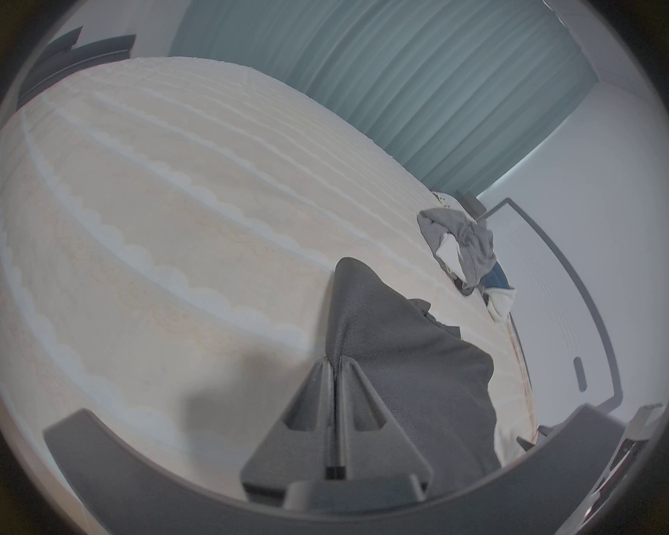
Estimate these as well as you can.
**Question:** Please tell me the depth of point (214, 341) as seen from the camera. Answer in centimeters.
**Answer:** 9cm

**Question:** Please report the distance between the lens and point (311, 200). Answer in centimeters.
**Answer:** 21cm

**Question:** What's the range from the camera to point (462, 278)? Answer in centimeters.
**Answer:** 35cm

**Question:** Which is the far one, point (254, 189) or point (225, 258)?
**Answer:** point (254, 189)

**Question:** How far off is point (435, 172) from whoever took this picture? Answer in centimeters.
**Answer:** 131cm

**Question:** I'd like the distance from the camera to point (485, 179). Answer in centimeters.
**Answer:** 121cm

